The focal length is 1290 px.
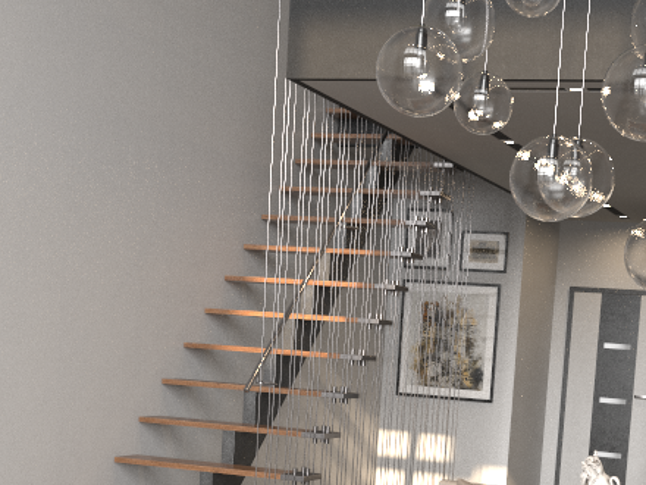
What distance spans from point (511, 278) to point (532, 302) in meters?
0.45

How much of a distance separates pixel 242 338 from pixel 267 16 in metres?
2.12

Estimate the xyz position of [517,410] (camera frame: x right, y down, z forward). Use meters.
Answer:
(1.65, 1.40, 10.84)

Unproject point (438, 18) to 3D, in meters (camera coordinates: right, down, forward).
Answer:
(0.33, -0.62, 3.82)

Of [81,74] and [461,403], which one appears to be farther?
[461,403]

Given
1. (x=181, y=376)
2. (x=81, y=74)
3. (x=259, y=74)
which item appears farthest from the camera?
(x=259, y=74)

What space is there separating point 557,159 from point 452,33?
1.58 feet

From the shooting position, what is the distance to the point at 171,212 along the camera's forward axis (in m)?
7.93

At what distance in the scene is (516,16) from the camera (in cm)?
615

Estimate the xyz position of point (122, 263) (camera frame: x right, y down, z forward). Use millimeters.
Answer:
(-1110, 136, 7448)

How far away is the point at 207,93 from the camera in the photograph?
832 cm

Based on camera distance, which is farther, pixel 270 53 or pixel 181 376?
pixel 270 53

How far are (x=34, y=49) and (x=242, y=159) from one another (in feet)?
7.26

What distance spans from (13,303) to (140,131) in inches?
58.2

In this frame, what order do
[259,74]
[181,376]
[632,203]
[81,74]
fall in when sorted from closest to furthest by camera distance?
[81,74]
[181,376]
[259,74]
[632,203]

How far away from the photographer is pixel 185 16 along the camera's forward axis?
26.5 feet

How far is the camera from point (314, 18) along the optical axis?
6.56 metres

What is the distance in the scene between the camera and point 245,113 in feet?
28.8

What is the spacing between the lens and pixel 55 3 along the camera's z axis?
22.7 ft

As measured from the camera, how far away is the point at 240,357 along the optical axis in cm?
874

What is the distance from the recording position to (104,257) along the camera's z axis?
7.29m

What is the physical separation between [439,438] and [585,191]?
745 cm
